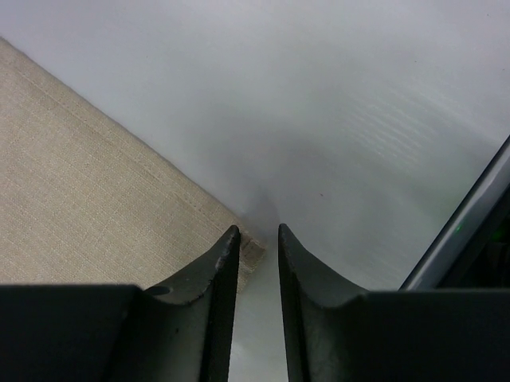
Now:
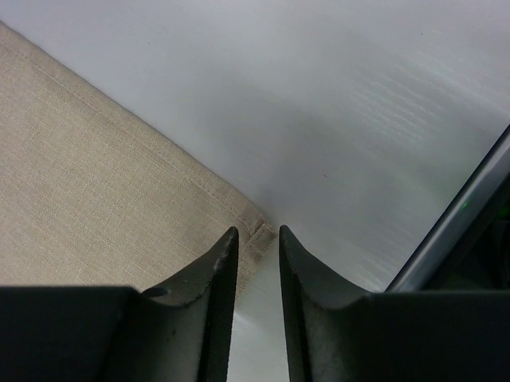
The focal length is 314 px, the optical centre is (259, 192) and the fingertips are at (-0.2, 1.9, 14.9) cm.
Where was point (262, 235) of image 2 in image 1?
[250, 252]
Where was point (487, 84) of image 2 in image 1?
[477, 111]
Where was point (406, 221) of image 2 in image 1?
[402, 242]
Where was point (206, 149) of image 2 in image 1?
[196, 164]
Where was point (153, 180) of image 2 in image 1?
[137, 193]
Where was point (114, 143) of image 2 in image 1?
[98, 154]
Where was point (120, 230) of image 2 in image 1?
[99, 245]
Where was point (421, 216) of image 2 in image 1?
[416, 238]
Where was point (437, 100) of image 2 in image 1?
[431, 124]
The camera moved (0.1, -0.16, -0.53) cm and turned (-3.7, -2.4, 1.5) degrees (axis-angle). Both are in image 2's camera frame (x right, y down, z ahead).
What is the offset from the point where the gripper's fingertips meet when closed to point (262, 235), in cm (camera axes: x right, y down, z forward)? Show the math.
Match in image 1: (250, 252)
Lens distortion: small
Without the rotation = (250, 252) rotated by (3.7, 2.4, -1.5) degrees = (264, 231)
Shift in y = 231 - 235 = -4 px, too small to triangulate
Estimated depth ≈ 15.9 cm
Right of the camera = (x - centre x) × depth / focal length = (262 - 259) × 15.9 / 314 = 0.2 cm
Down from the camera = (y - centre y) × depth / focal length = (235 - 192) × 15.9 / 314 = 2.2 cm
From the fingertips = (right, down, depth) - fingertips = (0.2, 2.2, 15.9) - (-0.2, 1.9, 14.9) = (0.4, 0.3, 1.0) cm
If I closed now, would that point be between the fingertips? yes
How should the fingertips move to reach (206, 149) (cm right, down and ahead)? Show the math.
Match in image 1: (196, 164)
Lens distortion: small
Without the rotation = (196, 164) rotated by (3.7, 2.4, -1.5) degrees = (208, 145)
Shift in y = 145 - 149 = -4 px, too small to triangulate
Estimated depth ≈ 16.3 cm
Right of the camera = (x - centre x) × depth / focal length = (206 - 259) × 16.3 / 314 = -2.8 cm
Down from the camera = (y - centre y) × depth / focal length = (149 - 192) × 16.3 / 314 = -2.2 cm
From the fingertips = (right, down, depth) - fingertips = (-2.8, -2.2, 16.3) - (-0.2, 1.9, 14.9) = (-2.6, -4.1, 1.4) cm
If I closed now, would that point be between the fingertips? no
